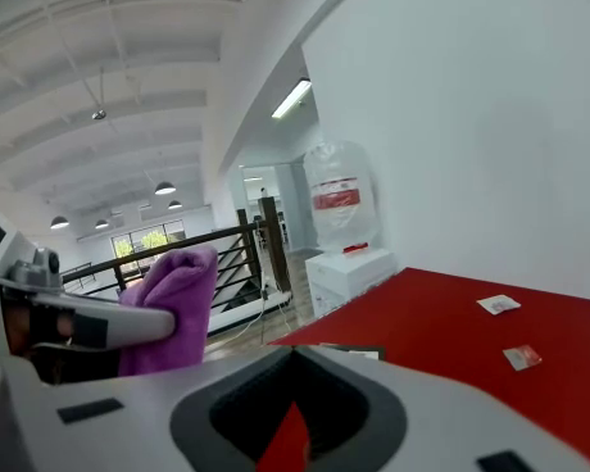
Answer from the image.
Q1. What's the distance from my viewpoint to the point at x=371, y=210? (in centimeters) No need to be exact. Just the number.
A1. 74

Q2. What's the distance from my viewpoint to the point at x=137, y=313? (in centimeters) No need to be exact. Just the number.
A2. 11

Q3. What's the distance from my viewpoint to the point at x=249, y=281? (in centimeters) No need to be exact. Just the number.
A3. 323

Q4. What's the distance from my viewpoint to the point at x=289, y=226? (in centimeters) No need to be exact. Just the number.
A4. 540

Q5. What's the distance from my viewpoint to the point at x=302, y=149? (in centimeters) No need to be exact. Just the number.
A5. 469

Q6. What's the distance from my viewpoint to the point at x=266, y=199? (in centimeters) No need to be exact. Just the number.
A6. 220

